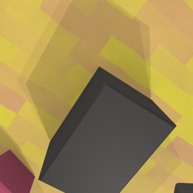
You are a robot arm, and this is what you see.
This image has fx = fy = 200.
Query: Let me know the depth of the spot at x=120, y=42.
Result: approximately 14.9 centimetres
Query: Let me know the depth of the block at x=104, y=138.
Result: approximately 11.8 centimetres
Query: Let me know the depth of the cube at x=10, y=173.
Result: approximately 15.5 centimetres
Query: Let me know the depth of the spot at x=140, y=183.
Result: approximately 19.1 centimetres
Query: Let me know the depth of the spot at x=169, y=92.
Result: approximately 16.4 centimetres
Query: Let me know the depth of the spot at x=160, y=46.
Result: approximately 15.2 centimetres
